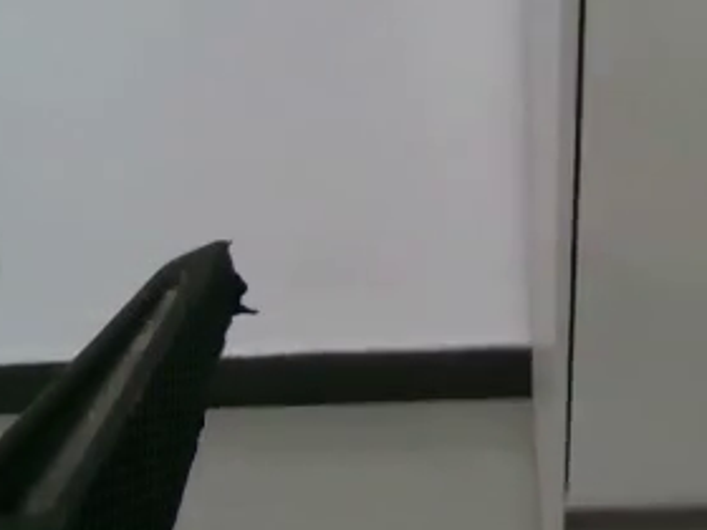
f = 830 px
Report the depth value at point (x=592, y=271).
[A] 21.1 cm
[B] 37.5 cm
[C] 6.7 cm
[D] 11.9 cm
[B]
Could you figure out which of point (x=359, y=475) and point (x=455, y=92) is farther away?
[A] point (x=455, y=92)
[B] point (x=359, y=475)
[B]
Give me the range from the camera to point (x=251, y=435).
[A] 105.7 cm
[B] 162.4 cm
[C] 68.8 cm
[C]
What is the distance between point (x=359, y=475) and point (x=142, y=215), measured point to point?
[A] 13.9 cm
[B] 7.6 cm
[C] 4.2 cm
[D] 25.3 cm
[D]
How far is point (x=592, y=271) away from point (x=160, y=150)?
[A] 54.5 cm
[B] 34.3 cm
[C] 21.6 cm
[B]
